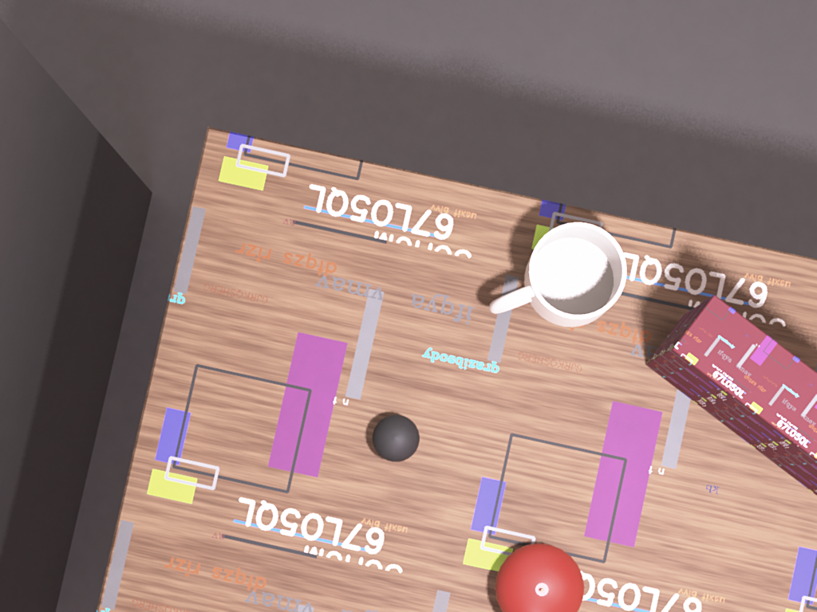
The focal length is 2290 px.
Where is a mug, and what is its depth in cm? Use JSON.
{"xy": [570, 276], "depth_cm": 194.6}
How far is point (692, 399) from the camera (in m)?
1.932
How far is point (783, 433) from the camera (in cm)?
173.4
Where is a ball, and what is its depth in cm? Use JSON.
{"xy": [396, 438], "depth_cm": 189.9}
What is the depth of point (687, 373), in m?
1.803
